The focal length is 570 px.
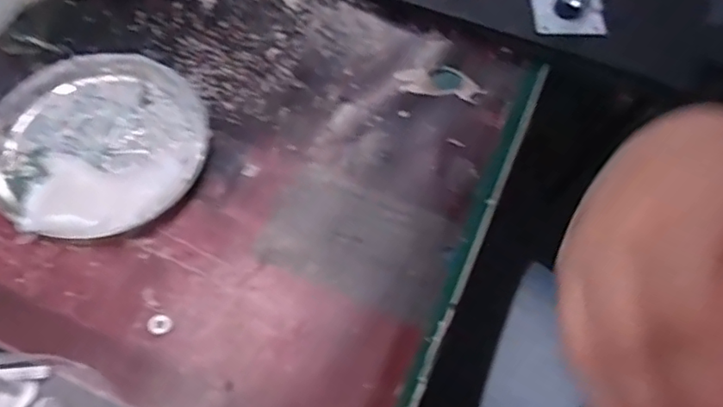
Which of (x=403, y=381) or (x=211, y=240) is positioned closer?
(x=403, y=381)

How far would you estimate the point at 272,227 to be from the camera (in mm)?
330

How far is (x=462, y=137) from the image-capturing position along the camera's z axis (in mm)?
372

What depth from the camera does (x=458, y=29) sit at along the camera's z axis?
40.6 cm

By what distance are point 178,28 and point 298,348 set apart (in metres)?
0.244

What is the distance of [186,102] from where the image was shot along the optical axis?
36.7 cm

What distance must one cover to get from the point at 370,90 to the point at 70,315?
8.96 inches

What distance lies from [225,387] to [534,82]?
282mm

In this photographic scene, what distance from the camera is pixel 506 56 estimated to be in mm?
406

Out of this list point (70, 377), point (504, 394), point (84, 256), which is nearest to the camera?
point (70, 377)

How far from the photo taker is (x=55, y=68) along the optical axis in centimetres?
35.8

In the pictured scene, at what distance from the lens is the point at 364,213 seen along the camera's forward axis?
33.7 cm

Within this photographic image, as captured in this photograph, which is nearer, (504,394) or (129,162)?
(129,162)

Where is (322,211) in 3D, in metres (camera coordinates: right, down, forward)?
(-0.024, 0.005, 0.337)

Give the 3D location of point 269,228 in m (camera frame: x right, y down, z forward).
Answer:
(-0.055, 0.015, 0.330)

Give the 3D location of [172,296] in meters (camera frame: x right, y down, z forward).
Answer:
(-0.104, 0.051, 0.304)

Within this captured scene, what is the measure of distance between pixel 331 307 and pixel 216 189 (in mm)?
102

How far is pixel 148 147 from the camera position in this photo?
0.351 m

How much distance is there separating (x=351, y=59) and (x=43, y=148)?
0.206 meters

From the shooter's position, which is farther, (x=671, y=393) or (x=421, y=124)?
(x=421, y=124)

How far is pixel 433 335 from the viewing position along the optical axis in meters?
0.307

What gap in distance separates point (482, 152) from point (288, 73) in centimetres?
13.8

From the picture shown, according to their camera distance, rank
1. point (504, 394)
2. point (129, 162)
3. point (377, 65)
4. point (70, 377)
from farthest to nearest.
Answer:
point (504, 394), point (377, 65), point (129, 162), point (70, 377)
